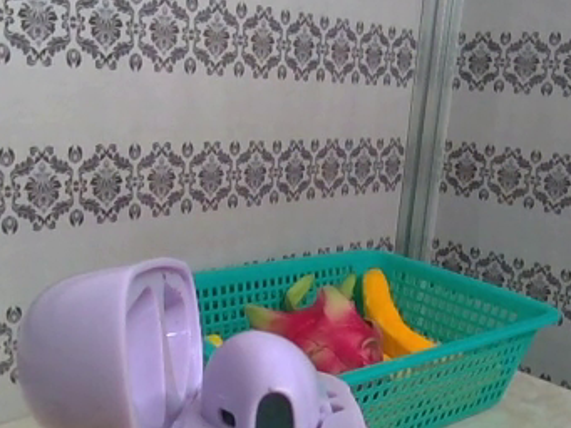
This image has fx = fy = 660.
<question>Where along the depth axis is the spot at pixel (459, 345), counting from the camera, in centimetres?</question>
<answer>Roughly 52.3 cm from the viewpoint.</answer>
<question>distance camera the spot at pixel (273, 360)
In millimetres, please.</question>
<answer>Roughly 68 mm.</answer>
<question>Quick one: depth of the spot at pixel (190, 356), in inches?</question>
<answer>The depth is 3.4 in.</answer>
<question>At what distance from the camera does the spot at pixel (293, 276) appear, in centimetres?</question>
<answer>Close to 73.2 cm.</answer>
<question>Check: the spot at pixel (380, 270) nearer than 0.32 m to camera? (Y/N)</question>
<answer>N</answer>
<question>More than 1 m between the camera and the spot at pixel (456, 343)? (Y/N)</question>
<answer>N</answer>
